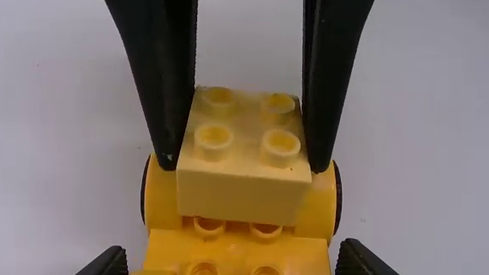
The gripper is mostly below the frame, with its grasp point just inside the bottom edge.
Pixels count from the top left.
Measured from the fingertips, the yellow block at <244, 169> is 1.3 in away.
